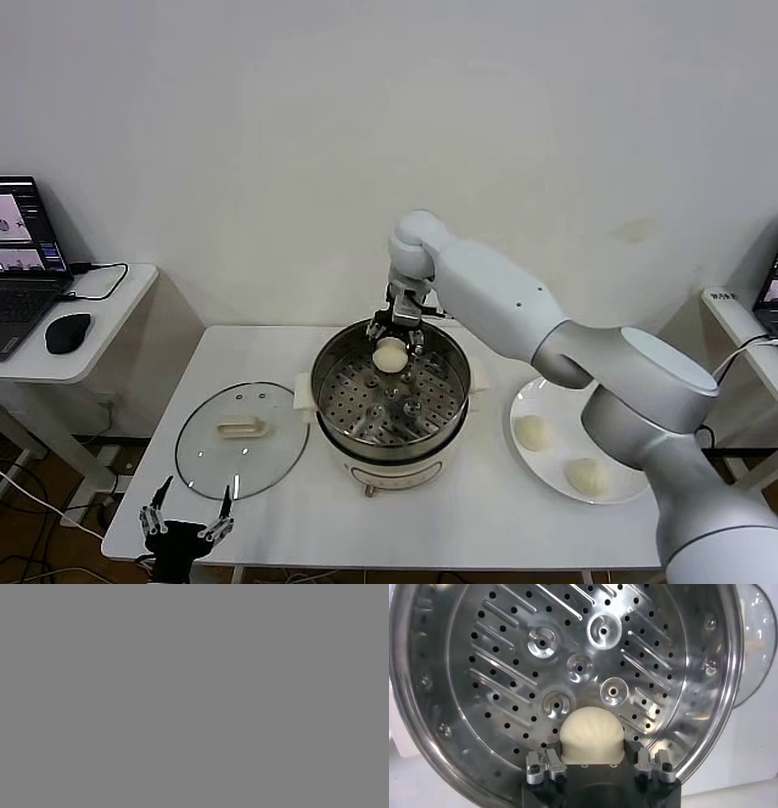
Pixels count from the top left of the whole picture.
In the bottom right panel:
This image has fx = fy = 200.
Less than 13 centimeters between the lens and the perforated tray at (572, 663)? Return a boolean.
false
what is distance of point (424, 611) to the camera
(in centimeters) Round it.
about 16 centimeters
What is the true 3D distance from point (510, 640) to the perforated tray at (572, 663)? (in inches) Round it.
about 3 inches
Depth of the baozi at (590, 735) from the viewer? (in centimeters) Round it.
about 23 centimeters
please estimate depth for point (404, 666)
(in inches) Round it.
about 6 inches
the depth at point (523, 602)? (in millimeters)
about 211 millimeters
